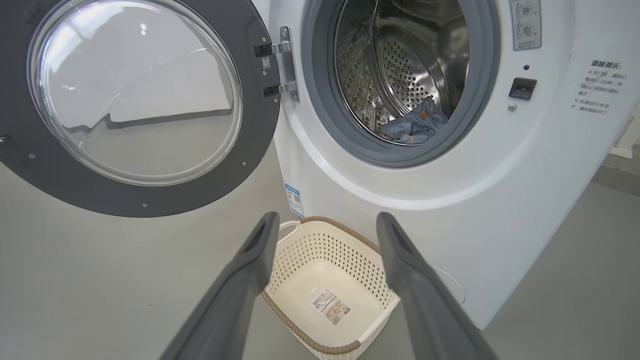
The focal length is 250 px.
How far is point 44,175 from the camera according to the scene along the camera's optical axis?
0.338 m

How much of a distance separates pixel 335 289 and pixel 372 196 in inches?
9.36

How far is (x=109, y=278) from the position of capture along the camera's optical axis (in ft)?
2.179

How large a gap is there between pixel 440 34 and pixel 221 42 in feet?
1.633

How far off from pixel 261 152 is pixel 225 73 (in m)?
0.171

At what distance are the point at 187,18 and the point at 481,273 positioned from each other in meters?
0.583

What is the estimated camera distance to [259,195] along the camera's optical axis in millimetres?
908

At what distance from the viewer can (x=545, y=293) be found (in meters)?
0.503

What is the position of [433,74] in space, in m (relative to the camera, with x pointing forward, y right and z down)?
(0.620, 0.295, -0.270)

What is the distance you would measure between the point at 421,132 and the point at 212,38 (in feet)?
1.390

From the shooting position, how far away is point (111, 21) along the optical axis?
0.975 feet

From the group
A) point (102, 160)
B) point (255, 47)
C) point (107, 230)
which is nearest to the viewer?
point (102, 160)

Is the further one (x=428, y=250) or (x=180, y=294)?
(x=180, y=294)

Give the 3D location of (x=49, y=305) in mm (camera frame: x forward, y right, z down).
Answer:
(601, -709, 333)

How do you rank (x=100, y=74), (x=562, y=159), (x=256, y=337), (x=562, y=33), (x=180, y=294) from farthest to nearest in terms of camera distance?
(x=180, y=294)
(x=256, y=337)
(x=100, y=74)
(x=562, y=159)
(x=562, y=33)

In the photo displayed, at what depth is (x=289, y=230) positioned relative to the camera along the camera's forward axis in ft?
1.858

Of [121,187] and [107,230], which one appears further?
[107,230]

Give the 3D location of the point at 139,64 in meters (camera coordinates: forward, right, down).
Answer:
(0.329, -0.247, -0.158)

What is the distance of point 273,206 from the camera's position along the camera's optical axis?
836mm

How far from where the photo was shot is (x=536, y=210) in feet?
0.926

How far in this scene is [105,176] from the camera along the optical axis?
383 mm

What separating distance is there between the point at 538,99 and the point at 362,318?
0.468 metres

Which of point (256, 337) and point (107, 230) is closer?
point (256, 337)
